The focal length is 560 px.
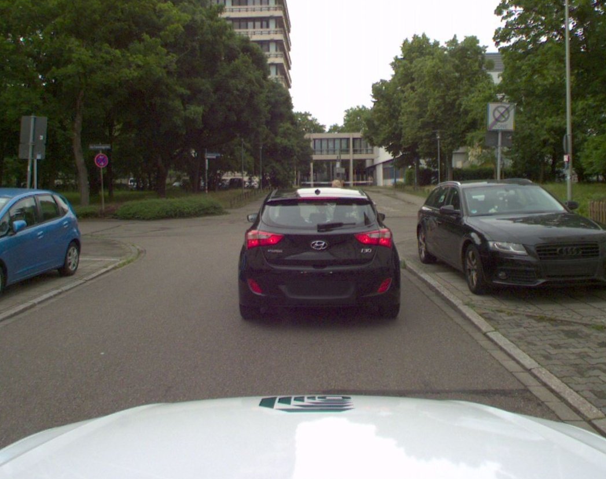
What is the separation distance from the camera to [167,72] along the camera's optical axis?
29113mm

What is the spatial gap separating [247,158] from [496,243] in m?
45.2

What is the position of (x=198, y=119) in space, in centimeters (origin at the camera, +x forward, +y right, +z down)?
(2801, -538, -606)

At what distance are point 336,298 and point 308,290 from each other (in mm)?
322

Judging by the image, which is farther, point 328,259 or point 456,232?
point 456,232

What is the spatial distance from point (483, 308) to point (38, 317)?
5.31m

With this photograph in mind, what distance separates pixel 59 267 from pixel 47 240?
68cm

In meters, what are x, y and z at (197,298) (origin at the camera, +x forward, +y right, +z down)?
(7.54, -1.43, 0.75)

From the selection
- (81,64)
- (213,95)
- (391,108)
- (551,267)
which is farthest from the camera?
(391,108)

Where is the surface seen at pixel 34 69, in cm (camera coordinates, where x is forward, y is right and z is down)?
(2630, -1306, -813)

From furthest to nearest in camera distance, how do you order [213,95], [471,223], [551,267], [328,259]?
[213,95], [471,223], [551,267], [328,259]

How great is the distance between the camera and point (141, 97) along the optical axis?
3206 cm

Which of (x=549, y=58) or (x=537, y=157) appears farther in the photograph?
(x=537, y=157)

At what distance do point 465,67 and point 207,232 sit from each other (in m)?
34.6

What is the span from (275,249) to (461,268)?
125 inches

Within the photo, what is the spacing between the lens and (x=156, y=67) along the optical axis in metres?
24.2

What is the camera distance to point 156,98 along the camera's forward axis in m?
27.4

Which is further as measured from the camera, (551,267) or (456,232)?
(456,232)

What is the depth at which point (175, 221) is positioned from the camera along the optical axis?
77.5ft

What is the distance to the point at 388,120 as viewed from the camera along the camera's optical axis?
4851cm

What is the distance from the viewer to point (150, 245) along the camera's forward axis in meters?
14.8

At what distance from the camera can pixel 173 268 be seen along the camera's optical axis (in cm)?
1052

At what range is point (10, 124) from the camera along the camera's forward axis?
29055mm
